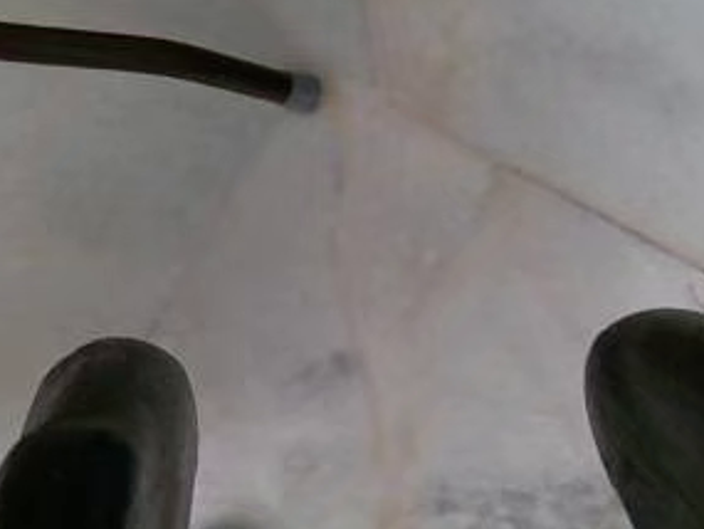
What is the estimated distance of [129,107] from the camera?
0.68 m

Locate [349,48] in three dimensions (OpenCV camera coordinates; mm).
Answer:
(-2, -147, 696)

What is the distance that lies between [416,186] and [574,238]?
0.11 metres

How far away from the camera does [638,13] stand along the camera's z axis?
2.352 feet

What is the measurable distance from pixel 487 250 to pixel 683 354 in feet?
1.93

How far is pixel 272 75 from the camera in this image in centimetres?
65.5

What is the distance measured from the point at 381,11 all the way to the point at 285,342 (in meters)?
0.24

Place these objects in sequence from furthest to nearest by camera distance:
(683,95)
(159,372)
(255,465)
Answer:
(683,95) > (255,465) > (159,372)

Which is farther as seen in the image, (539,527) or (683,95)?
(683,95)

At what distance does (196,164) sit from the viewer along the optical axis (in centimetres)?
67.4

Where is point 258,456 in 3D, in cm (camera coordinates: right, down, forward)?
(-6.0, 12.4, 63.9)

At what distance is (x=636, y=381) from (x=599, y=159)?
0.62m

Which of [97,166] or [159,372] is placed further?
[97,166]

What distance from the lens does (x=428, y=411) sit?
650 mm

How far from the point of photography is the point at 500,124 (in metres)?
0.69

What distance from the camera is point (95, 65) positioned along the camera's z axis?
57.2 cm

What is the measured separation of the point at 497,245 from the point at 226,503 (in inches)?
9.68

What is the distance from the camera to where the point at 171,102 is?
26.81 inches

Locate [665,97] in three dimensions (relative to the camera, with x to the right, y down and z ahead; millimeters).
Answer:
(213, -113, 706)

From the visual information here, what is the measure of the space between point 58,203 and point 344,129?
0.652 ft

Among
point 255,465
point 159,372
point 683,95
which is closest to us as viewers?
point 159,372

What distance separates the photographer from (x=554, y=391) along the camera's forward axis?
2.157ft
